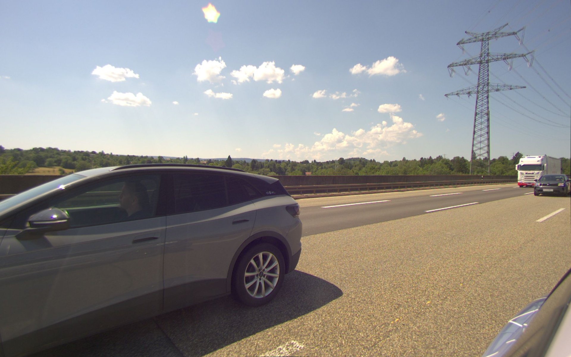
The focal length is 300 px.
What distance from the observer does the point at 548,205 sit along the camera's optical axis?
47.2 feet

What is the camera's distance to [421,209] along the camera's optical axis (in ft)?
41.6

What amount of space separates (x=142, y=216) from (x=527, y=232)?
9.22 m

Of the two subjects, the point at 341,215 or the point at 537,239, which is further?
the point at 341,215

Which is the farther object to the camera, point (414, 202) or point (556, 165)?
point (556, 165)

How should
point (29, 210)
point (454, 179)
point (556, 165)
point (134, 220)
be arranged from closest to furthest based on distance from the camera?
point (29, 210) → point (134, 220) → point (454, 179) → point (556, 165)

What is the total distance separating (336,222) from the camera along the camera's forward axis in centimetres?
945

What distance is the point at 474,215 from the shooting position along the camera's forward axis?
11.0 m

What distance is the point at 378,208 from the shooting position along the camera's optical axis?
13.3 m

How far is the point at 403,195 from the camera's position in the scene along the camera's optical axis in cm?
2149

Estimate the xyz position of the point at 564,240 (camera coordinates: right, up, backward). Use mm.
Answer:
(6483, -1446, -6783)

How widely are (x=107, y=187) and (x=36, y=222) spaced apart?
1.99 feet

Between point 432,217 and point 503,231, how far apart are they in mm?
2719

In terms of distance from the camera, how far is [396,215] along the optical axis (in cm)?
1096

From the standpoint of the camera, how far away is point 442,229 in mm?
8186

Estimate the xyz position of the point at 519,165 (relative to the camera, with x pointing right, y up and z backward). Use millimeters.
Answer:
(30059, 1193, -37294)

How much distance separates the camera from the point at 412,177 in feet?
104

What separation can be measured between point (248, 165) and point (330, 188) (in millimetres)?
18204

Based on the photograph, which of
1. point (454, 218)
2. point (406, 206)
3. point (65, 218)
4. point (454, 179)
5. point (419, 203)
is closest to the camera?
point (65, 218)

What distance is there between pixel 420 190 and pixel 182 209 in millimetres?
28302

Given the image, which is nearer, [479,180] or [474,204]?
[474,204]

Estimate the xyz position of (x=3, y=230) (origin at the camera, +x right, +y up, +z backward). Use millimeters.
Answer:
(-1984, -378, -2103)

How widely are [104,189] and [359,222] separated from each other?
7.90m
